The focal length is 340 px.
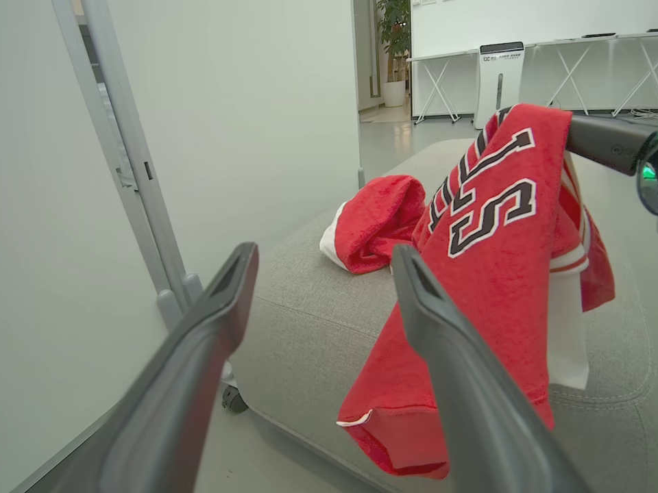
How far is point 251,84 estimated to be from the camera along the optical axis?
0.829 metres

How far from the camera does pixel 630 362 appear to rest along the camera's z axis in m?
0.313

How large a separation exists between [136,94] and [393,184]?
496 mm

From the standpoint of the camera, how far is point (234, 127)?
801 millimetres

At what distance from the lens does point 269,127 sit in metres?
0.913

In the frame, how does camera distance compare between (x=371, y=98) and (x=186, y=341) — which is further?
(x=371, y=98)

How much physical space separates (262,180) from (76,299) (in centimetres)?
52.4

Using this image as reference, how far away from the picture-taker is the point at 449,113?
12.158 ft

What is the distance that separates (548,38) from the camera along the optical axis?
2948mm

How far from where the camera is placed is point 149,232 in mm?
652

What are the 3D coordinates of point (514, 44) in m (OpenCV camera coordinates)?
(1.592, -1.737, 2.828)

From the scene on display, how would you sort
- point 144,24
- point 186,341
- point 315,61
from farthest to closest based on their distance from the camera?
1. point 315,61
2. point 144,24
3. point 186,341

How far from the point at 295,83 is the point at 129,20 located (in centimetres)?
51.0

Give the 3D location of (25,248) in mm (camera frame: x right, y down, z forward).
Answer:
(-456, 4, 473)

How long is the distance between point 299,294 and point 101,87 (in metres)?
0.488

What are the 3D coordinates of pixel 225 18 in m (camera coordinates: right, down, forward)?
(-0.232, -0.518, 0.725)

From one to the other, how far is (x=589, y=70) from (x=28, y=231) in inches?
159.49

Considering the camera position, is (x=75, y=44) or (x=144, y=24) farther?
(x=144, y=24)

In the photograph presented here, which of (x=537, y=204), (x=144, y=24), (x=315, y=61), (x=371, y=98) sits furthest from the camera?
(x=371, y=98)

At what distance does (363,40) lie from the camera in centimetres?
412.5

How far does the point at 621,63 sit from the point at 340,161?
3.186 meters

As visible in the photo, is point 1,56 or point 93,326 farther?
point 93,326

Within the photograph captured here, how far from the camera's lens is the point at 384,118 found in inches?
169.67
